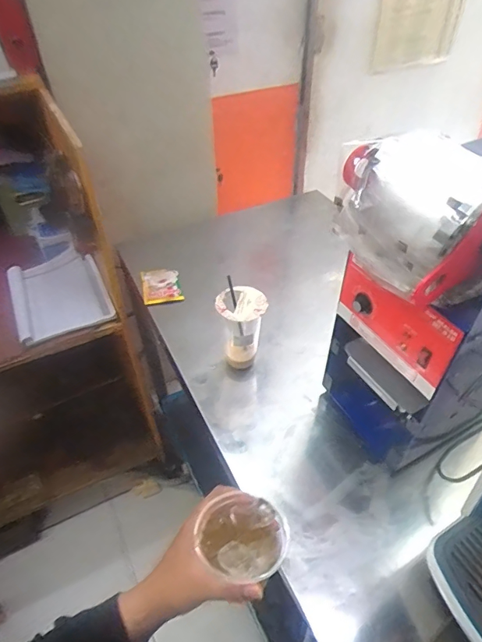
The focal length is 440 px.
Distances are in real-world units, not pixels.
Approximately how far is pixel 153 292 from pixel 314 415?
452 millimetres

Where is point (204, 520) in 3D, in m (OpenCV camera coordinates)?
(-0.036, 0.199, 0.437)

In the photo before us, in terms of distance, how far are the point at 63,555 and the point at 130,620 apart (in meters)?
1.206

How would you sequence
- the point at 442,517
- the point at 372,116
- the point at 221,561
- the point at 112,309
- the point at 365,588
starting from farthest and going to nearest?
the point at 372,116 → the point at 112,309 → the point at 442,517 → the point at 365,588 → the point at 221,561

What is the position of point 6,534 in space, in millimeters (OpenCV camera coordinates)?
(-700, 637, 1311)

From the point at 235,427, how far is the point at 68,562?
1033 mm

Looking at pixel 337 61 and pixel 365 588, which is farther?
pixel 337 61

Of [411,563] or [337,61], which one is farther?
[337,61]

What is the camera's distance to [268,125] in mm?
1430

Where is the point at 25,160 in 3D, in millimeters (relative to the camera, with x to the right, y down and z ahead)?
(-565, -420, 1150)

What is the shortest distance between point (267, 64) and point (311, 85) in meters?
0.172

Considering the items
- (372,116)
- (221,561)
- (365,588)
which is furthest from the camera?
(372,116)

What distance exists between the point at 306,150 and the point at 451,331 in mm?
1364

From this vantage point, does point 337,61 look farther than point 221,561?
Yes

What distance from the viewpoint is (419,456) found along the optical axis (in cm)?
72.9

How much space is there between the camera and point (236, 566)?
0.409 m

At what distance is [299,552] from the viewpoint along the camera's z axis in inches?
24.39

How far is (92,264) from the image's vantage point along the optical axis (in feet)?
3.328

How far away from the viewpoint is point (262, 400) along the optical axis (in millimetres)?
836

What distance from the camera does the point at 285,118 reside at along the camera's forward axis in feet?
4.906

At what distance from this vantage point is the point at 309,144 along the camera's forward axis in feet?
5.558

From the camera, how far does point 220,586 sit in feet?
1.302

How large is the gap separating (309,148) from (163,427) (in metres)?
1.189
